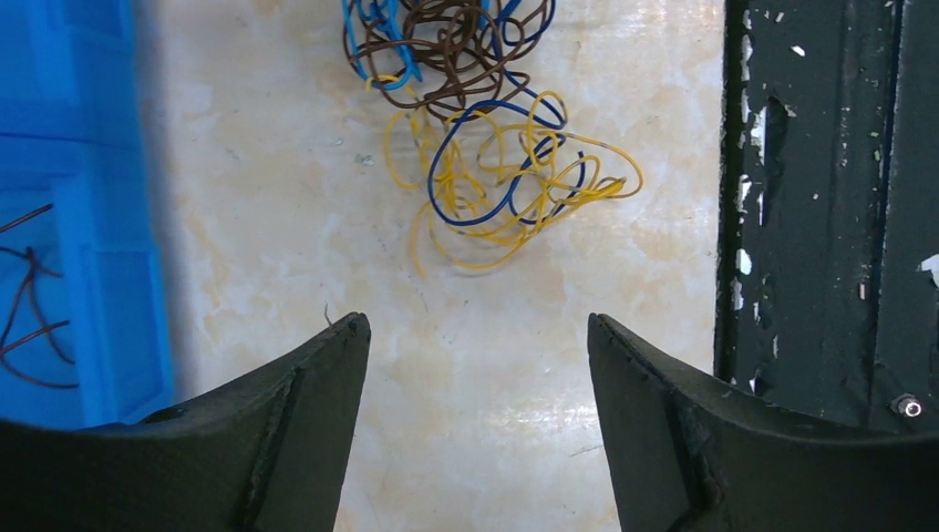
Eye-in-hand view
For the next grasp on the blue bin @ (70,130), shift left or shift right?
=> left
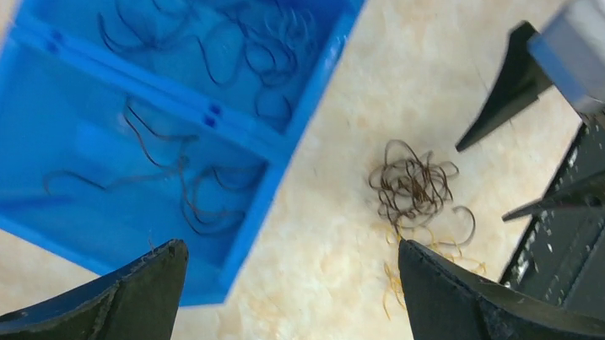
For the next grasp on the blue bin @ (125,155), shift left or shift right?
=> left
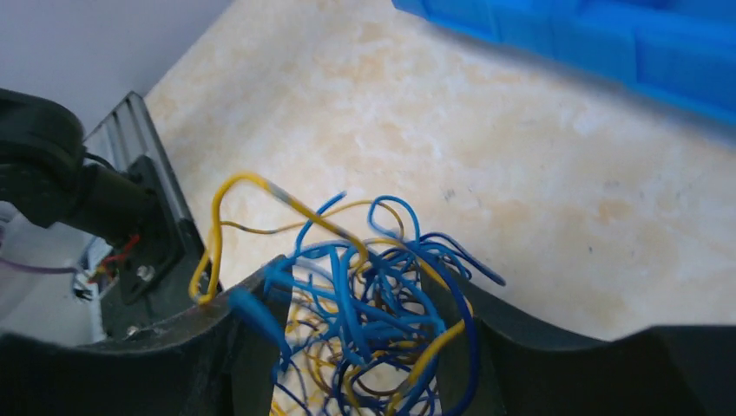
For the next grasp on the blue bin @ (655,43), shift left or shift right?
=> right
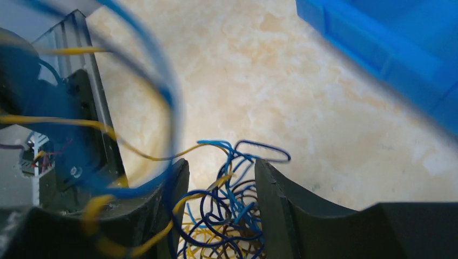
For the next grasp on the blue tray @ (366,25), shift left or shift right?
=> right
